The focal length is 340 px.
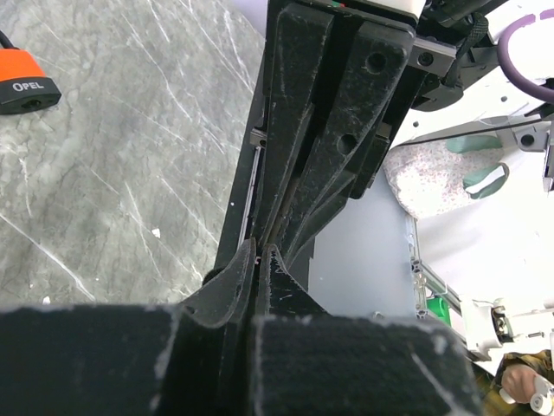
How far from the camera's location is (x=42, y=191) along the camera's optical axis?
0.26 meters

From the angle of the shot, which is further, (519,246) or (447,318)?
(519,246)

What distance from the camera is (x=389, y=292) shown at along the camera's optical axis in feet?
2.20

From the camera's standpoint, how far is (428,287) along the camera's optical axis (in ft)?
2.74

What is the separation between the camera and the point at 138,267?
0.30m

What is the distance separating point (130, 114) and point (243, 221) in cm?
17.4

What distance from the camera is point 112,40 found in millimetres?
350

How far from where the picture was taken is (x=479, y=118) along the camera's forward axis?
389 mm

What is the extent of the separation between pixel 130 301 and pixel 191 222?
10.2 cm

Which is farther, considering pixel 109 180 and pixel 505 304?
pixel 505 304

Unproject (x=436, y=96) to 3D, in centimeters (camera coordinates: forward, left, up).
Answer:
(24.4, -11.7, 8.2)

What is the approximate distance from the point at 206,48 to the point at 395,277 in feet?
1.84

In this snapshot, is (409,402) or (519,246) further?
(519,246)

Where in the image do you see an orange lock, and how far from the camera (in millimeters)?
(22, 87), 247 millimeters

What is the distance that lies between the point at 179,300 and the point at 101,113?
19.1 cm

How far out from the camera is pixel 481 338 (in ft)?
2.89

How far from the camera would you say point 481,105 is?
1.234ft

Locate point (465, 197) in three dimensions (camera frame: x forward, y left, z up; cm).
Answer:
(83.3, -46.9, 3.2)
